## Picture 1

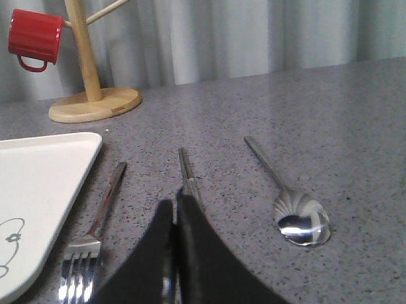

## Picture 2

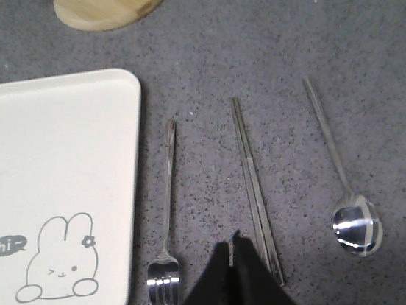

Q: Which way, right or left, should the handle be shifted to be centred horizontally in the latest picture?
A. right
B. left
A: B. left
